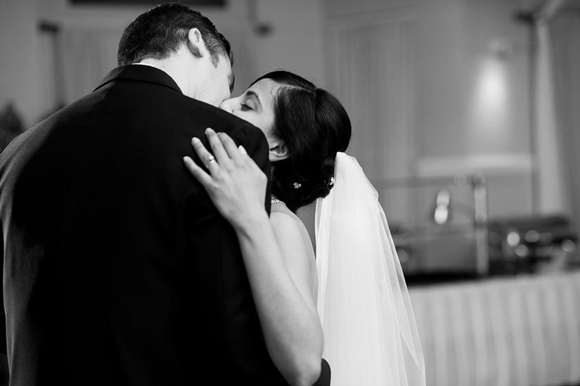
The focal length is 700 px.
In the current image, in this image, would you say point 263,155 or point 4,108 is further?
point 4,108

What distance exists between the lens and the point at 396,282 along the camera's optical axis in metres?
2.07

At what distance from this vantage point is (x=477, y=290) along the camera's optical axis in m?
4.27

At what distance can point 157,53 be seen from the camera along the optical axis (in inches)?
54.9

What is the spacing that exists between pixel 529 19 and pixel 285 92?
8.06 metres

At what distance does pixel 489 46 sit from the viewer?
882cm

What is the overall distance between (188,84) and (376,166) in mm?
7632

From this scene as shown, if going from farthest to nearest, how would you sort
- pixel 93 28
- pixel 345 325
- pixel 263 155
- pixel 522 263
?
pixel 93 28 > pixel 522 263 > pixel 345 325 > pixel 263 155

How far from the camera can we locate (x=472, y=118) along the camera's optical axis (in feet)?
28.7

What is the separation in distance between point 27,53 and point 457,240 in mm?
5539

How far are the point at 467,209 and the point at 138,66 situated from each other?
7522 millimetres

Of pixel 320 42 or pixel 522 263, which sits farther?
pixel 320 42

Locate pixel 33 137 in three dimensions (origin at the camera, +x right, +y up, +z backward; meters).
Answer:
(-0.48, 0.10, -1.32)

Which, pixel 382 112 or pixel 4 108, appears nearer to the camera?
pixel 4 108

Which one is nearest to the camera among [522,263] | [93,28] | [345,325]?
[345,325]

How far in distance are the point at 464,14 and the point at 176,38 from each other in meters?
7.94

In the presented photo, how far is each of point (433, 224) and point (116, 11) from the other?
4674 mm

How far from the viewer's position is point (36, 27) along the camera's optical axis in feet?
26.9

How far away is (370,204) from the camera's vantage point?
6.84 ft

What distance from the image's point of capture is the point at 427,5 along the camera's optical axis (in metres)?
8.84

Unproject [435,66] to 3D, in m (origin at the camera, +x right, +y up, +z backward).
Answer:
(1.83, 1.59, -8.79)

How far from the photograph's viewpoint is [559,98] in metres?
8.53

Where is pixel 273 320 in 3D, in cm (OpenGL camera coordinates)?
(-3, -21, -117)
